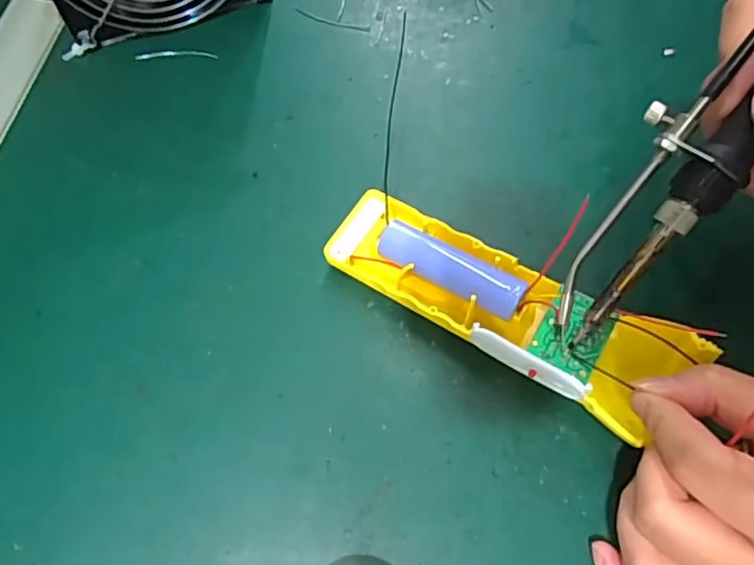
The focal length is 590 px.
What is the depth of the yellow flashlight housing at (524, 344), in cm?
25.7
